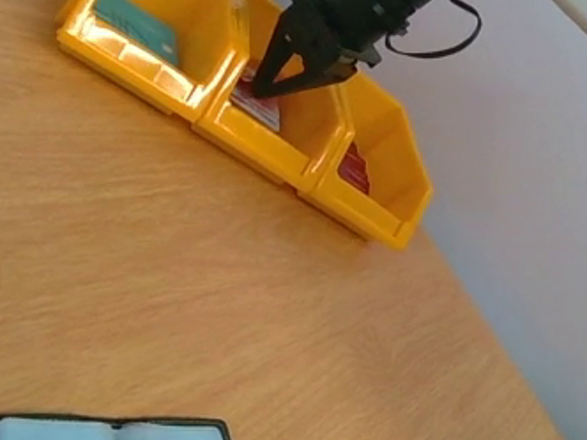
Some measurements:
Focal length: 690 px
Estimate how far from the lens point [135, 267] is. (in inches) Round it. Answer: 17
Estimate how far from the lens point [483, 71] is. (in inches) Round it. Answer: 31
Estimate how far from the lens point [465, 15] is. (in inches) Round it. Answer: 31
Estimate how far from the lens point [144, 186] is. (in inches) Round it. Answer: 19
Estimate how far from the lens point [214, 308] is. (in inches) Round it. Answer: 18
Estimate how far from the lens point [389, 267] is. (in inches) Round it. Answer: 27
